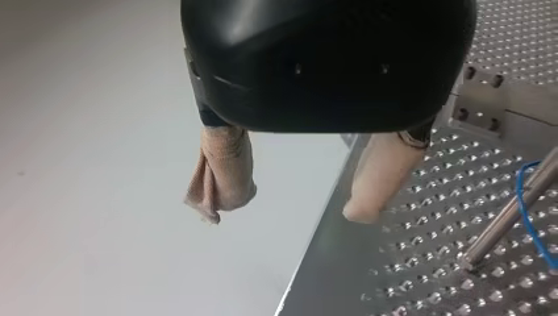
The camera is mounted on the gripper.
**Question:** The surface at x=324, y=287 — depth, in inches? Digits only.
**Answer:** 10.8

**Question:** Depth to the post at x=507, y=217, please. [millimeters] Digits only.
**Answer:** 250

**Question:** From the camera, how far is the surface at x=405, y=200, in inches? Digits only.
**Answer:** 13.0

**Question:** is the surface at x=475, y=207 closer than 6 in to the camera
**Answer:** No

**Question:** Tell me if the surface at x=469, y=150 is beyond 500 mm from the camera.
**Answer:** No

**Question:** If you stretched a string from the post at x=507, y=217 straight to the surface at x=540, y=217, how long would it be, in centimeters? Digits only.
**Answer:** 10.9

